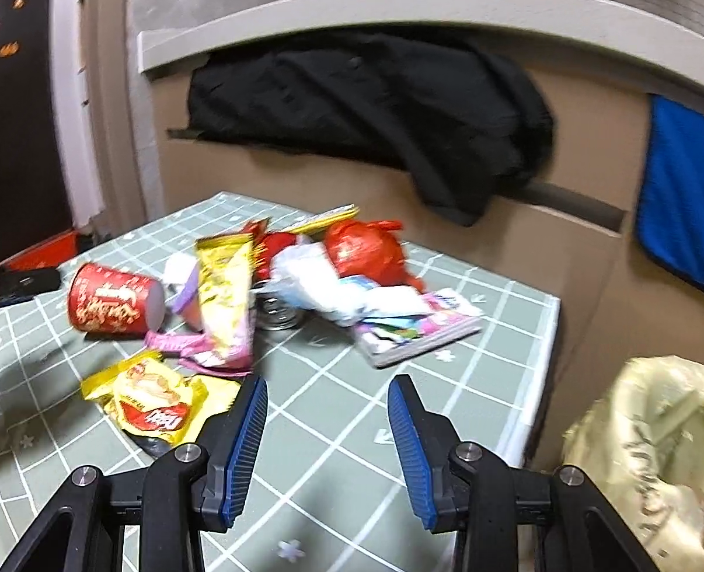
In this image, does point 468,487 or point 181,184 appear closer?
point 468,487

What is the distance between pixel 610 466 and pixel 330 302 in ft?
0.860

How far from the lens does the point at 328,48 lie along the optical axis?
40.0cm

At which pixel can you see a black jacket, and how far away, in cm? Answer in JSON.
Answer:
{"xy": [376, 105], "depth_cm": 39.9}

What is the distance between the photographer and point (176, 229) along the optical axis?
0.502 metres

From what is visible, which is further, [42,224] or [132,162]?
[42,224]

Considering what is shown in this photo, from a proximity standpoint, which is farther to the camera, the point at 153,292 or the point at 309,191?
the point at 309,191

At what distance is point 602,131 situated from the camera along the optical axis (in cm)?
27.4

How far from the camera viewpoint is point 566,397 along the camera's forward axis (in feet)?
1.356

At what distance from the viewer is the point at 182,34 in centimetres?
51.2

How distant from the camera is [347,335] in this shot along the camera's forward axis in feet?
1.025

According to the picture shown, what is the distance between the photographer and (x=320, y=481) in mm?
194

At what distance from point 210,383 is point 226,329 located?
1.61 inches

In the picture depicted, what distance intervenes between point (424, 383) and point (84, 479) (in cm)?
24.4

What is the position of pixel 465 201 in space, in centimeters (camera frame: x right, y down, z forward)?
(12.8, -9.5, 38.2)

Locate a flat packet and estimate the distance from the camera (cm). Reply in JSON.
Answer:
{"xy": [417, 327], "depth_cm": 28.7}

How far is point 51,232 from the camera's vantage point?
5.190 ft

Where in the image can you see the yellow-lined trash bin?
(668, 462)

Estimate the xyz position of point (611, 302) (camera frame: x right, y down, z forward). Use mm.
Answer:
(301, 17, 336)

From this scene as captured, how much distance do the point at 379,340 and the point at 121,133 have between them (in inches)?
31.17

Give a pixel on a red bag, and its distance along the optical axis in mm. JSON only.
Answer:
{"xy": [364, 245], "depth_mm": 335}

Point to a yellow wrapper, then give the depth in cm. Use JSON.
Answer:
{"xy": [224, 280], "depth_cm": 26.2}

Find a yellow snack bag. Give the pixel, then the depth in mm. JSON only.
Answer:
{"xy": [154, 404], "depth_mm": 211}
